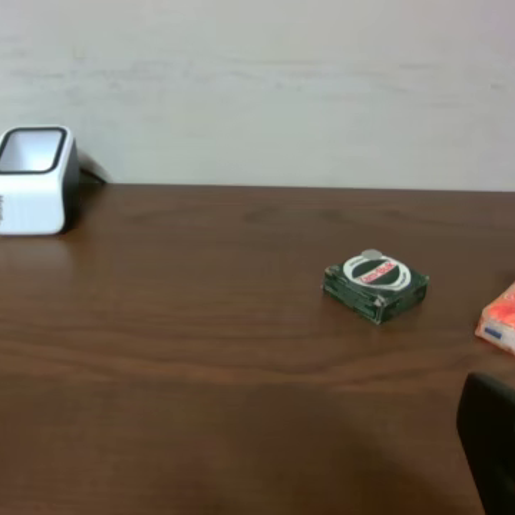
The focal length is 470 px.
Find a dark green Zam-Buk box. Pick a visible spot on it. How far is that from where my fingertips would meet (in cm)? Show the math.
Where the fingertips would meet: pixel (210, 425), depth ≈ 9.5 cm
Dark green Zam-Buk box: pixel (374, 283), depth ≈ 38.4 cm
Ahead = object depth − fingertip depth = 38.4 − 9.5 = 28.9 cm
Right of the fingertips ≈ 13.5 cm
Down from the fingertips ≈ -1.1 cm
Straight-line distance = √(ahead² + right² + down²) = √(28.9² + 13.5² + (-1.1)²) = 31.9 cm
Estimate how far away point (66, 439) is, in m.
0.28
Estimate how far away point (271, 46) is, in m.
0.53
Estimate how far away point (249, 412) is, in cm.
30.2
